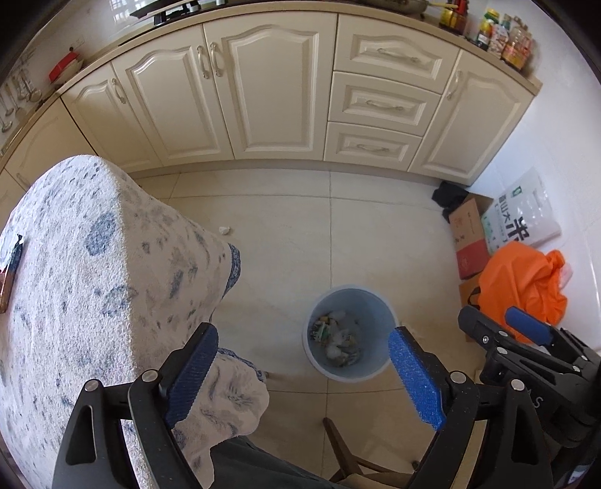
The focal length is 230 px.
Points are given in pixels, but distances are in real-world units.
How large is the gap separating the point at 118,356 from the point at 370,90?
2.827 feet

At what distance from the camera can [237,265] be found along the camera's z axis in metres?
0.356

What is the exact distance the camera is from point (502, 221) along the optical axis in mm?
614

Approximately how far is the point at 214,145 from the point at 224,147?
0.042 m

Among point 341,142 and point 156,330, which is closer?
point 156,330

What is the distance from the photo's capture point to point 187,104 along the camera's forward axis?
696 millimetres

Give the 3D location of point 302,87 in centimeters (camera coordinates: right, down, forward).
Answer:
(0.7, -51.9, 65.8)

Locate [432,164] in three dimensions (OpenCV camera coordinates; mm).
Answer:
(585, -367, 902)

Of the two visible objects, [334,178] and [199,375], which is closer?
[199,375]

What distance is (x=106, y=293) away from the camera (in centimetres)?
11.3

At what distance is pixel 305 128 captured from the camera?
82.2 centimetres

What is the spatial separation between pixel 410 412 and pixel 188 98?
1.354 m

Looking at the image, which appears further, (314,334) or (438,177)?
(438,177)

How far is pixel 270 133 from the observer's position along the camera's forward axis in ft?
2.785

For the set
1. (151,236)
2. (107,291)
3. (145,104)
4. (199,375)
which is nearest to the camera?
(199,375)

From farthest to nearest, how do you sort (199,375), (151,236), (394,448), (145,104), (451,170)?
1. (451,170)
2. (145,104)
3. (394,448)
4. (151,236)
5. (199,375)

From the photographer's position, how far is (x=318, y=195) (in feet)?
3.208

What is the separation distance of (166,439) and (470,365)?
1.027 meters

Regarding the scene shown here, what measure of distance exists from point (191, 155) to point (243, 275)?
605 mm

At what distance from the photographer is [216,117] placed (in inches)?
30.13

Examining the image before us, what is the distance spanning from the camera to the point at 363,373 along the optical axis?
48.2cm

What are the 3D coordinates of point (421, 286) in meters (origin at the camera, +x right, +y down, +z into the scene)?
(0.460, 0.154, 0.809)

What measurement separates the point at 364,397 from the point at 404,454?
30.3cm
